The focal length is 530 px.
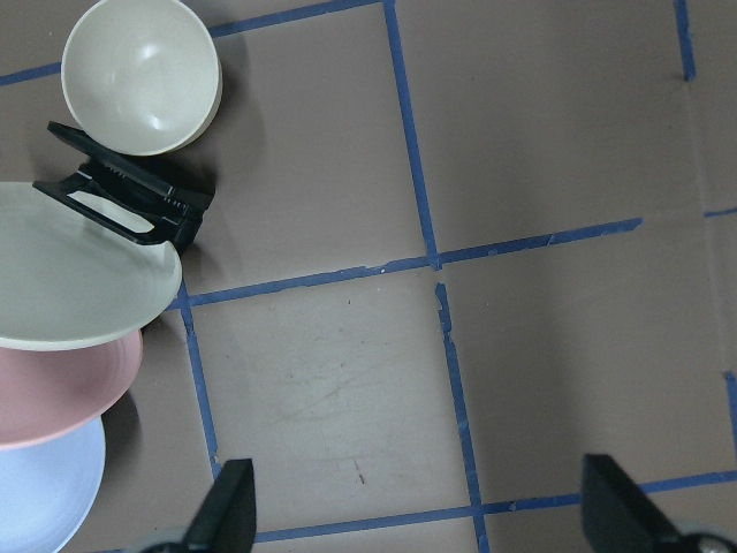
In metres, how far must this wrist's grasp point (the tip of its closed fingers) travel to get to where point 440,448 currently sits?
0.356

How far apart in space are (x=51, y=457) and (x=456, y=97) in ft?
1.647

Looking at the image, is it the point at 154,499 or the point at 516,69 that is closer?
the point at 516,69

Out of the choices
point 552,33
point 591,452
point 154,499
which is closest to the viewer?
point 552,33

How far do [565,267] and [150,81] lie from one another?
1.316ft

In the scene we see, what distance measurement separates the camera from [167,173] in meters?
0.477

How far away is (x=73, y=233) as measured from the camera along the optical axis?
17.22 inches

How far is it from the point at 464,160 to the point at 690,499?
363 mm

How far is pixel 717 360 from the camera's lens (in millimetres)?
459

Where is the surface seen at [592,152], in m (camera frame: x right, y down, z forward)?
(0.189, -0.108, 0.456)

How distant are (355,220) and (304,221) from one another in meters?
0.047

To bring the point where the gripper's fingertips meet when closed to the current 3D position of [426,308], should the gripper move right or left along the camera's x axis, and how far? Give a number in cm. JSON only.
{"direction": "right", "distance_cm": 3.8}

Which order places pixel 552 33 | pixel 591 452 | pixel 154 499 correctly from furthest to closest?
pixel 154 499
pixel 591 452
pixel 552 33

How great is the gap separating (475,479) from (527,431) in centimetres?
6.7

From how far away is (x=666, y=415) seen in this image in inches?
18.50

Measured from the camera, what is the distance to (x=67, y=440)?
49.8cm

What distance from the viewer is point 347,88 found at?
0.474 meters

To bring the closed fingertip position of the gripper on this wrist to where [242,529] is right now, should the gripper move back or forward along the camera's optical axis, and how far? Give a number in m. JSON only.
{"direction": "back", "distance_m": 0.027}

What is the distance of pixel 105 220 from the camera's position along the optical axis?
444 mm

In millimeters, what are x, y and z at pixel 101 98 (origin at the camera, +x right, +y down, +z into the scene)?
(-234, -156, 463)

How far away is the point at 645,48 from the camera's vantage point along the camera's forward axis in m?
0.444

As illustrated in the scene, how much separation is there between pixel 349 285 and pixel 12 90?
37.3cm

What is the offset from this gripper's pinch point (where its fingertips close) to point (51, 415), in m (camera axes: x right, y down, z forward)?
(-0.243, 0.041, 0.223)

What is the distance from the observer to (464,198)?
47.2 centimetres

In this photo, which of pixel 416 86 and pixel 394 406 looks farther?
pixel 394 406

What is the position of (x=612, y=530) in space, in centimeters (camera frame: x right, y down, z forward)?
(5.7, 6.0, 12.7)
